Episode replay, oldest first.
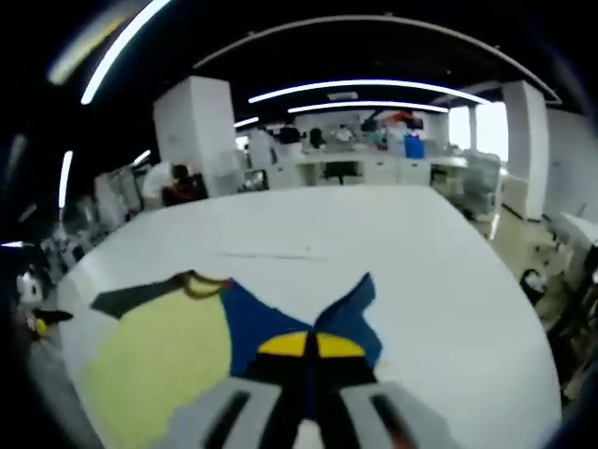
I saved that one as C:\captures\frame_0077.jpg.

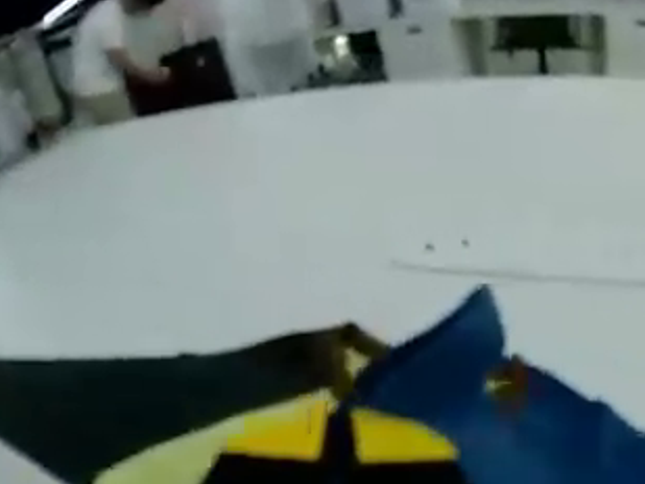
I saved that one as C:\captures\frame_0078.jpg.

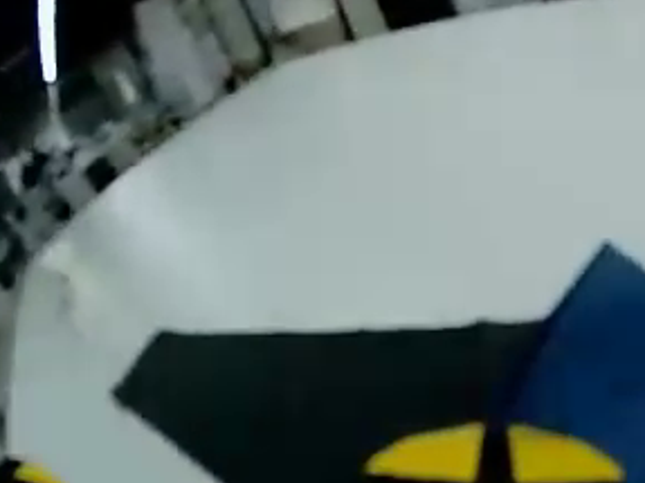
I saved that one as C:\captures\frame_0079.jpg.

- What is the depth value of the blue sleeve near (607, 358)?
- Roughly 17 cm from the viewpoint.
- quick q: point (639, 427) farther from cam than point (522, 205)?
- no
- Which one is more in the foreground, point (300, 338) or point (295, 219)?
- Looks like point (300, 338).
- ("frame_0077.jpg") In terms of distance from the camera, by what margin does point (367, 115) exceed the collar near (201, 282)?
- Estimated 485 cm.
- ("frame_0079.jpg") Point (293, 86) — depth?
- Close to 119 cm.
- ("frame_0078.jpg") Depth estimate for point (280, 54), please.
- I'd say 282 cm.
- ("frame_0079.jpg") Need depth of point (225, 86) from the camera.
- 549 cm from the camera.
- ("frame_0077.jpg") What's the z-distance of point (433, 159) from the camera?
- Somewhere near 187 cm.
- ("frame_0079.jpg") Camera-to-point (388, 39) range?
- 118 cm, roughly.
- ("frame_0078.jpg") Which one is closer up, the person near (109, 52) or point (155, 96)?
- The person near (109, 52) is nearer the lens.
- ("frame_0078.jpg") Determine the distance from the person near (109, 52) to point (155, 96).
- Around 39 cm.
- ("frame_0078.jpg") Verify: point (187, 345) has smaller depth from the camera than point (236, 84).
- yes
